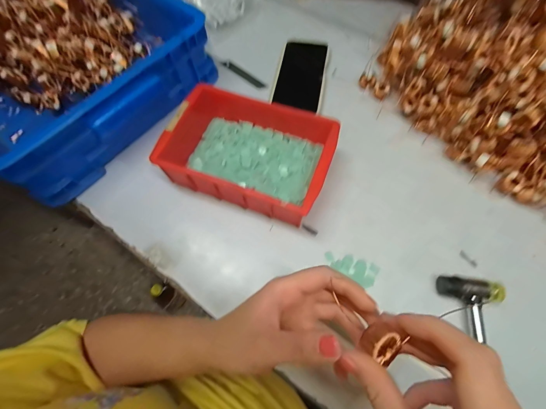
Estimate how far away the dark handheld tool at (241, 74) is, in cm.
45.4
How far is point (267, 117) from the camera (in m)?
0.313
